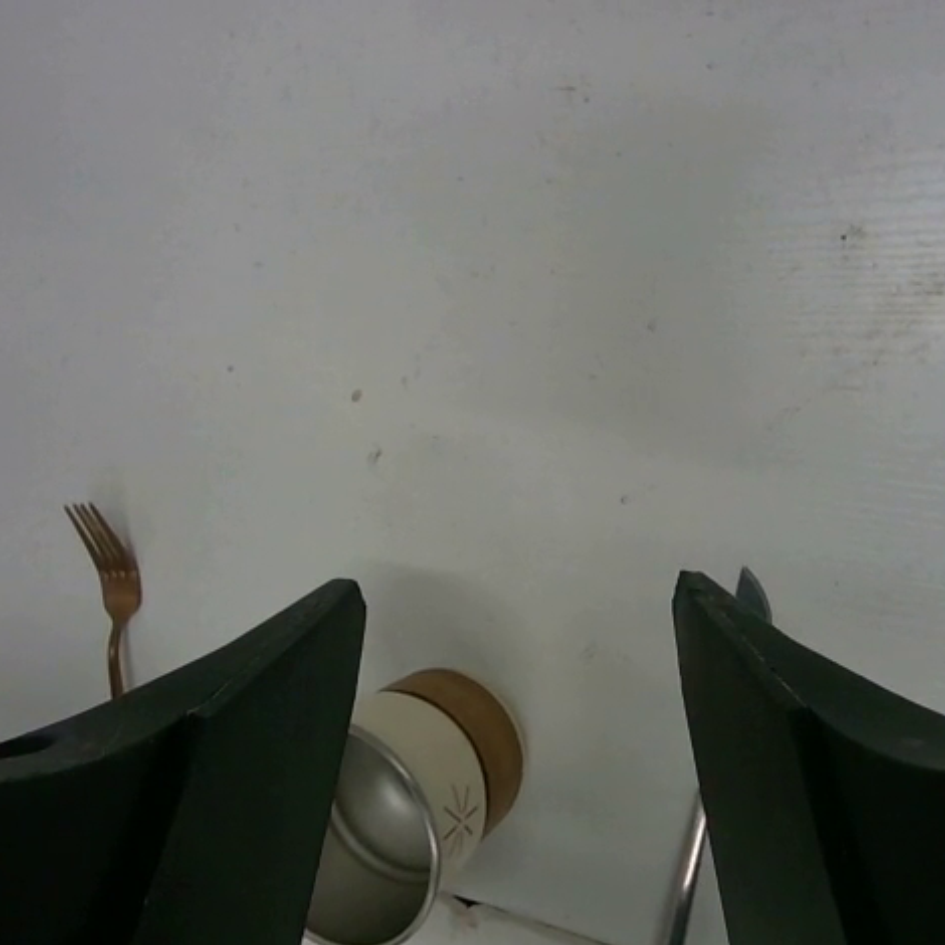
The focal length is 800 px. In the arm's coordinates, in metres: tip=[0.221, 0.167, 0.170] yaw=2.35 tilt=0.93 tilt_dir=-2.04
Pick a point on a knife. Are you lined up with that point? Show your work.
Knife: at (686, 885)
Going straight down, the gripper lands at: (693, 536)
Error right in the picture ≈ -0.005 m
Error up in the picture ≈ -0.130 m
Picture right, in the arm's axes = (cos(yaw), sin(yaw)) = (cos(2.35), sin(2.35)) = (-0.703, 0.711)
Picture up, in the arm's axes = (-sin(yaw), cos(yaw)) = (-0.711, -0.703)
Move = error right × picture right + error up × picture up = -0.005 × (-0.703, 0.711) + (-0.130) × (-0.711, -0.703) = (0.096, 0.088) m
Target = tip + move = (0.221, 0.167) + (0.096, 0.088) = (0.317, 0.255) m
Distance to move = √(0.096² + 0.088²) = 0.130 m
Lined up (within 0.02 m)? 0.130 ≥ 0.02, so no
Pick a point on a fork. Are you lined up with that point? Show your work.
Fork: at (107, 580)
Going straight down, the gripper lands at: (693, 536)
Error right in the picture ≈ -0.292 m
Error up in the picture ≈ -0.027 m
Picture right, in the arm's axes = (cos(yaw), sin(yaw)) = (cos(2.35), sin(2.35)) = (-0.703, 0.711)
Picture up, in the arm's axes = (-sin(yaw), cos(yaw)) = (-0.711, -0.703)
Move = error right × picture right + error up × picture up = -0.292 × (-0.703, 0.711) + (-0.027) × (-0.711, -0.703) = (0.224, -0.189) m
Target = tip + move = (0.221, 0.167) + (0.224, -0.189) = (0.445, -0.022) m
Distance to move = √(0.224² + (-0.189)²) = 0.293 m
Lined up (within 0.02 m)? 0.293 ≥ 0.02, so no
